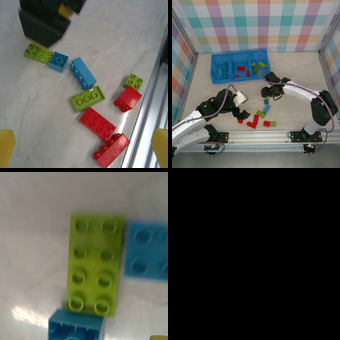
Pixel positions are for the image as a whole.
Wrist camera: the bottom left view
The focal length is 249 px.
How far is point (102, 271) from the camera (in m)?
0.149
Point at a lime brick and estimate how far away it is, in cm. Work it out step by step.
Pixel: (97, 262)
Edges: (90, 314), (98, 214)
Size in the image = √((98 - 90)² + (314 - 214)²) = 100 px
Real size ≈ 6.2 cm
Depth = focal length · real size / size in the image = 249 · 6.2 / 100 = 15.4 cm
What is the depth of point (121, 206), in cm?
15.1
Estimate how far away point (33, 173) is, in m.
0.161
